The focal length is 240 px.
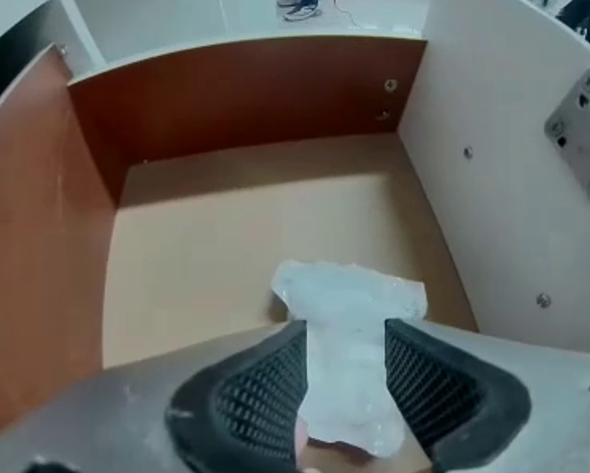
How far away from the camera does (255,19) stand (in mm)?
1094

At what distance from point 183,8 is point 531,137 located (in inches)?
29.52

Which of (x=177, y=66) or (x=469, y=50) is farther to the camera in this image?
(x=177, y=66)

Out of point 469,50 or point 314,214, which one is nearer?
point 469,50

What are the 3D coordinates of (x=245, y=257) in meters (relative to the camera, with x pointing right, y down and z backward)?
(-0.036, 0.015, -0.181)

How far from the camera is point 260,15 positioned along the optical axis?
42.17 inches

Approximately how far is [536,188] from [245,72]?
19.4 cm

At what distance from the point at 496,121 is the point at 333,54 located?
0.392 ft

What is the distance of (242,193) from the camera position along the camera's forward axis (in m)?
0.201

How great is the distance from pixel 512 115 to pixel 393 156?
0.127 meters

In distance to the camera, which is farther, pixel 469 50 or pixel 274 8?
pixel 274 8

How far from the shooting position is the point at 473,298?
0.141m

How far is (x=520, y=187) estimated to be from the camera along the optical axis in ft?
0.274

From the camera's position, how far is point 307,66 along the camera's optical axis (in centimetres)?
14.9

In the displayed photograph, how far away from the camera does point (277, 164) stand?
208mm

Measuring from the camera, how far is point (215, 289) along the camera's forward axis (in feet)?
0.572

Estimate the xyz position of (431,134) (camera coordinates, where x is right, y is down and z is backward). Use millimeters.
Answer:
(103, -78, -154)
